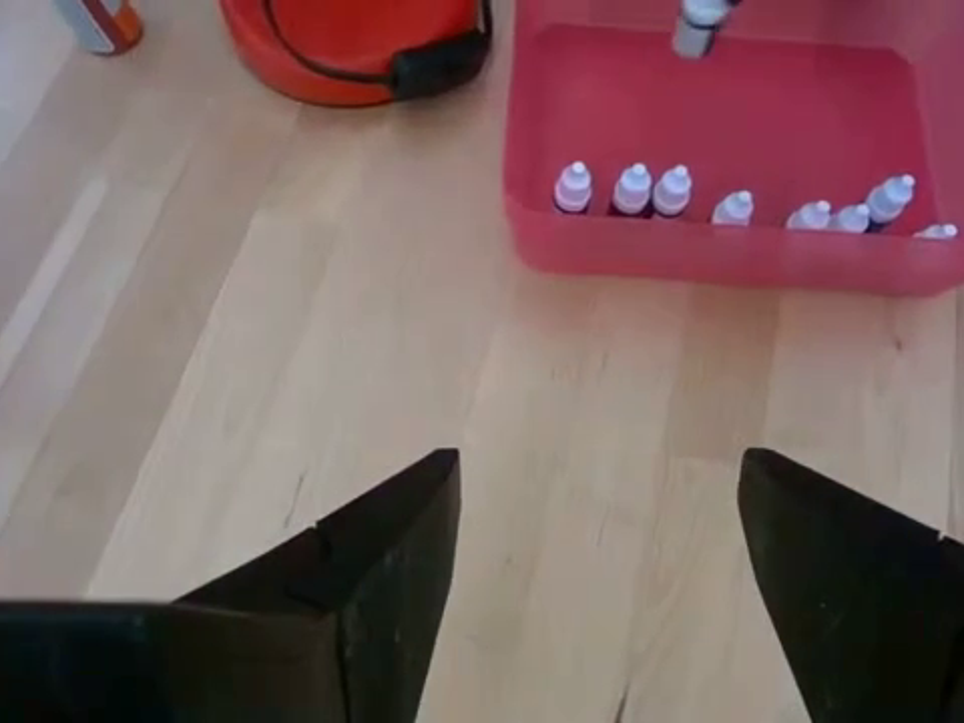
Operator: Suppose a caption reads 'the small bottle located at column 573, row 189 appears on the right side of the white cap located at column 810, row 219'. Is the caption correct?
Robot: no
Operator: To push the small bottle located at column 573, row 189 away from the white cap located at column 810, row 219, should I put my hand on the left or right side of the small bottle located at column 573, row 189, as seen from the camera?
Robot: right
